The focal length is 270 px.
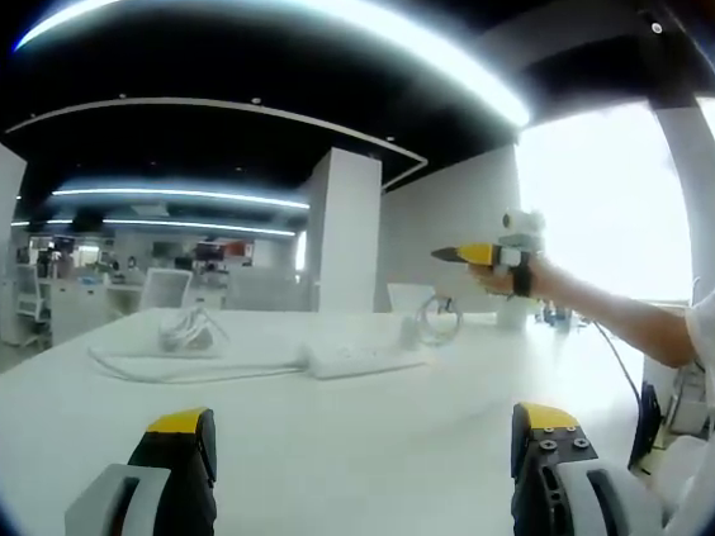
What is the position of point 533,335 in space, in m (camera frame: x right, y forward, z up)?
(0.583, 0.731, -0.212)

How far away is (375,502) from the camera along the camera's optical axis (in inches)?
4.20

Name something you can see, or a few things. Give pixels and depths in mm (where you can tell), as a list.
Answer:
- power strip (360, 361): 353 mm
- cable coil (438, 319)

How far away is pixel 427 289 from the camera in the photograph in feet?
6.235

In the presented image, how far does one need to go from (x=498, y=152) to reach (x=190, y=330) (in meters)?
3.188

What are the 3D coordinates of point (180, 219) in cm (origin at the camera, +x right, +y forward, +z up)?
(-341.7, 433.3, 99.5)

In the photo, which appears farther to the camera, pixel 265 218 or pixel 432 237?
pixel 265 218

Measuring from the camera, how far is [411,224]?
12.911 ft

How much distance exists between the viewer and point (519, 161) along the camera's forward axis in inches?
91.35

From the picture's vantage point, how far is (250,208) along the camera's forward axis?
4.924 meters

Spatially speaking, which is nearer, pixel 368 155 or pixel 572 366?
pixel 572 366

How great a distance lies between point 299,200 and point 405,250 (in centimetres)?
219.9

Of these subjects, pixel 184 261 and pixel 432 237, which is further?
pixel 184 261

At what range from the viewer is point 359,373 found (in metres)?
0.343

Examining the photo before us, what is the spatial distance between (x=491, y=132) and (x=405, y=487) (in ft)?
10.959

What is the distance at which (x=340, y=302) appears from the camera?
3.132 metres

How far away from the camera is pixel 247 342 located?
1.570 ft

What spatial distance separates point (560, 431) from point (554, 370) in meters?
0.398
